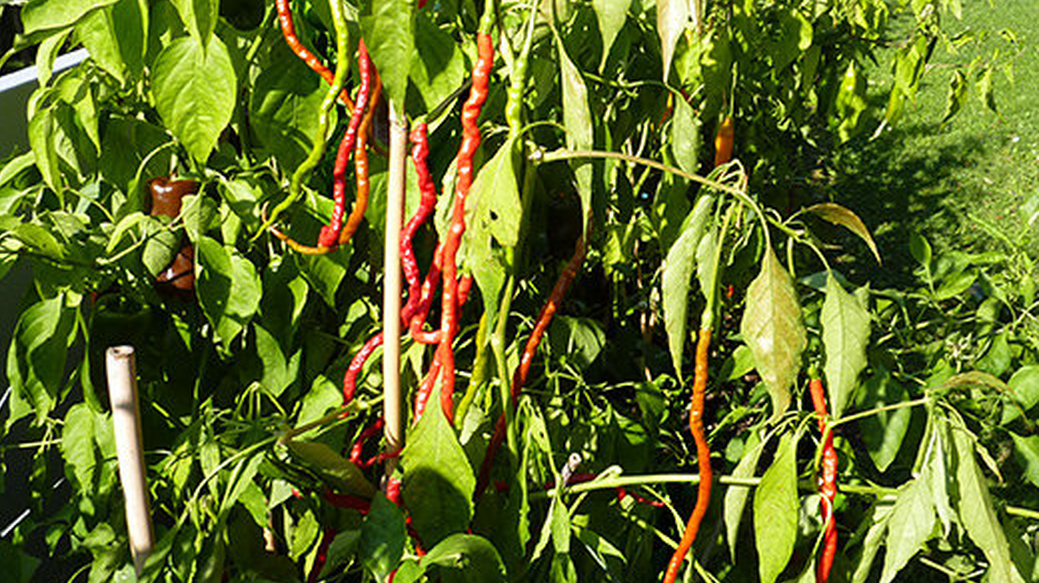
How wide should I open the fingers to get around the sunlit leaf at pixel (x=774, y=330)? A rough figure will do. approximately 0.04 m
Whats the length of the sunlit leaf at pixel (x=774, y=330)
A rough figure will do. approximately 0.10 m
